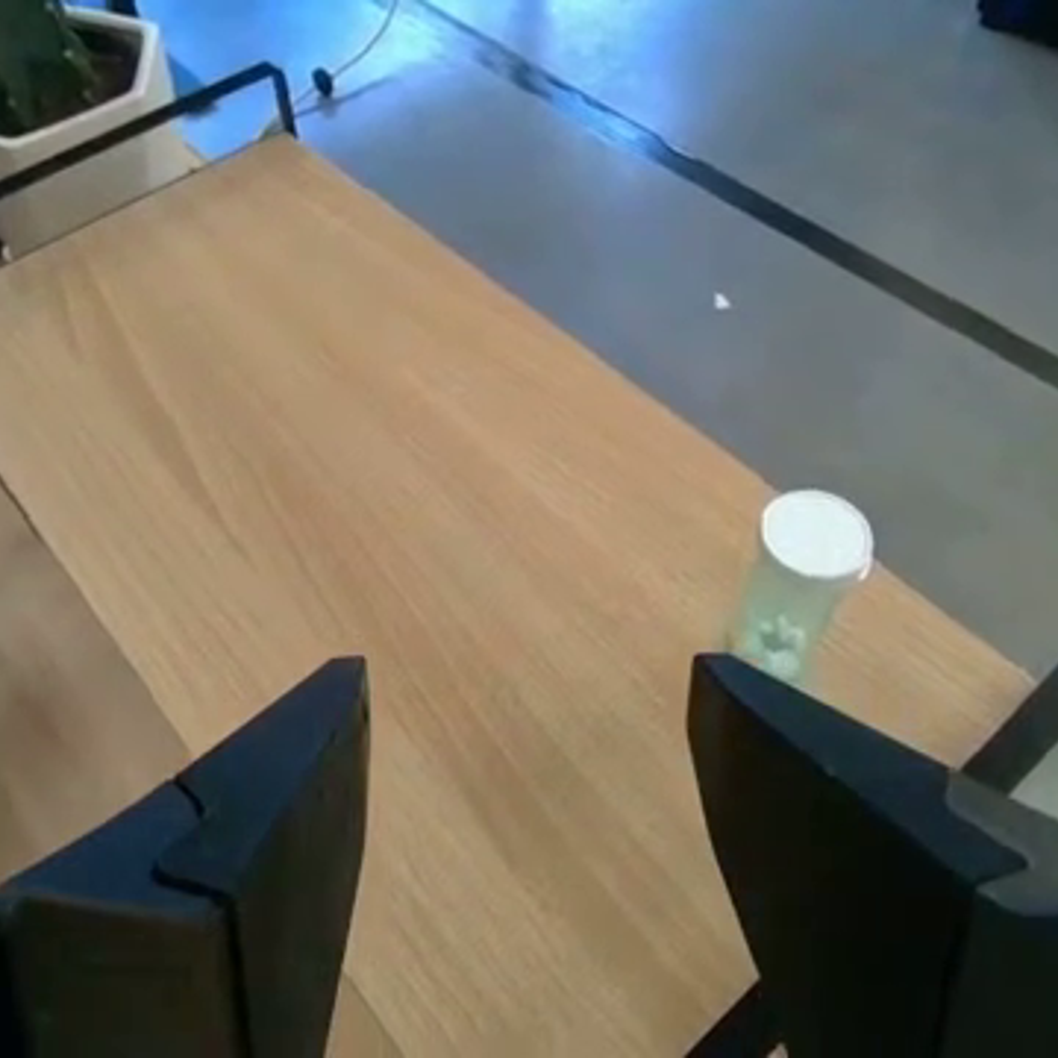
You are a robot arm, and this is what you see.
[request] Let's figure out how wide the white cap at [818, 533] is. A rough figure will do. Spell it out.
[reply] One inch.
